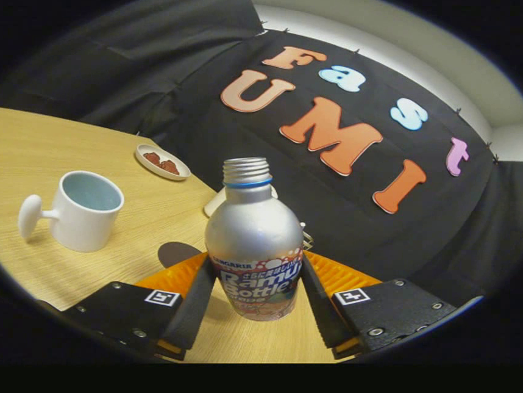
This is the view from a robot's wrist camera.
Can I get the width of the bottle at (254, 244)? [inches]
2.3in
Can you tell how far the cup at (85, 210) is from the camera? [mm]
Maybe 113mm.
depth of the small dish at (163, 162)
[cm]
Looks like 55.5cm.
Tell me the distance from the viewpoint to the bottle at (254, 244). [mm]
Somewhere near 101mm.
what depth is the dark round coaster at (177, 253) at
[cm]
Depth: 28.6cm.
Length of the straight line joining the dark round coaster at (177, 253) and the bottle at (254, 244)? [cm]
That's roughly 23.9cm.
